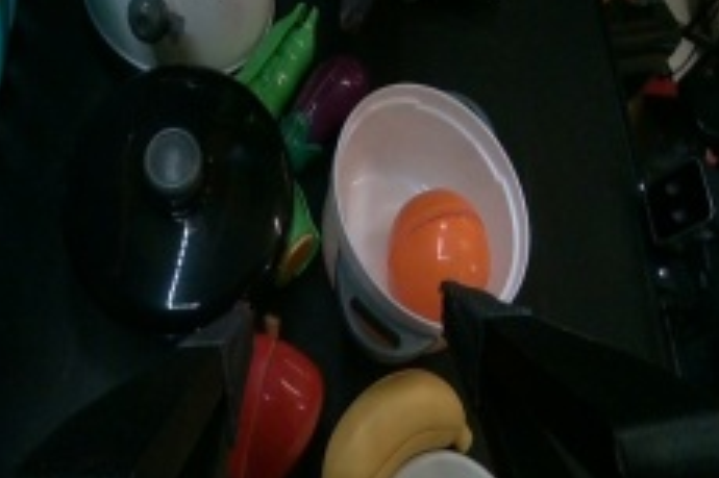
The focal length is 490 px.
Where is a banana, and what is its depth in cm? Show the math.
Position in the image: (404, 413)
Opposite edges: (322, 473), (454, 396)
Apparent size = sqrt((454 - 322)**2 + (473 - 396)**2) = 153 px
True size ~ 7.3 cm
Distance from the camera = focal length * true size / apparent size = 490 * 7.3 / 153 = 23.4 cm
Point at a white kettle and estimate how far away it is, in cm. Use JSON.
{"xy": [217, 1], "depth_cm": 27.6}
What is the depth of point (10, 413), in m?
0.216
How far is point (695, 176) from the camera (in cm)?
34.6
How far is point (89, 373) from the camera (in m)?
0.230
